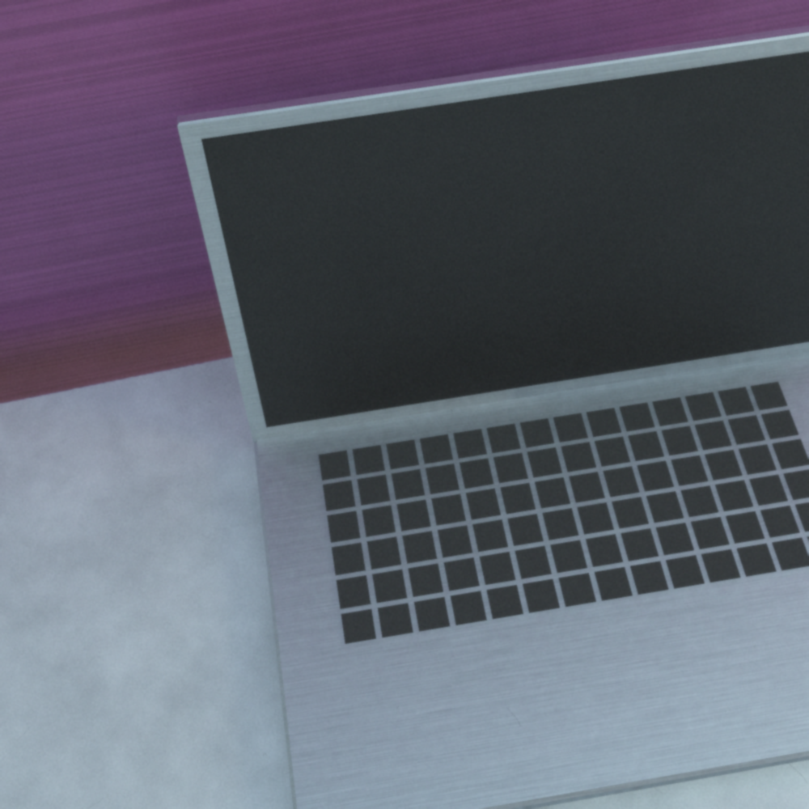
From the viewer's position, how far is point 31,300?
0.684 meters

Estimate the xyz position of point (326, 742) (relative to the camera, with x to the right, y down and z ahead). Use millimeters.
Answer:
(-38, 164, 574)

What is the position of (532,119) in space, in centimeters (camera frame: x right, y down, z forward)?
(5.9, -13.1, 54.5)

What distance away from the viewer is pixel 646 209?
59.1 centimetres

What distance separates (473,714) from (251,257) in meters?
0.248

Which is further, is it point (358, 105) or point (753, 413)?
point (753, 413)

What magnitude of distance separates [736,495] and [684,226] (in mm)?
147

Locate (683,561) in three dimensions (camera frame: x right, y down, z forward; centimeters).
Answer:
(14.5, 8.1, 61.6)

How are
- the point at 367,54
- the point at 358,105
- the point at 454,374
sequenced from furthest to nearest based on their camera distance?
the point at 454,374, the point at 367,54, the point at 358,105

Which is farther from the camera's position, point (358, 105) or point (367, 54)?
point (367, 54)

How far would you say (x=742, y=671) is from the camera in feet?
1.919

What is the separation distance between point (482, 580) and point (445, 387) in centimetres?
11.1

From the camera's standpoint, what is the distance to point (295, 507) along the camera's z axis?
64.2cm

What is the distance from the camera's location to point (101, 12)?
0.531m

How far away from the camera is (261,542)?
645mm

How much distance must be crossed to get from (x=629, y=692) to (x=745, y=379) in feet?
0.653

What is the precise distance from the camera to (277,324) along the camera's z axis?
0.608 m

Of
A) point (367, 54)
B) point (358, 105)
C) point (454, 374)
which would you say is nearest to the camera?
point (358, 105)

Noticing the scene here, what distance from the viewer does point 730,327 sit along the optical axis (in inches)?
25.88

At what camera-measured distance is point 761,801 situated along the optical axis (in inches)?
22.20

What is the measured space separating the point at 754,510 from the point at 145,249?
0.364m

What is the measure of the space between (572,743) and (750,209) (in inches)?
11.05
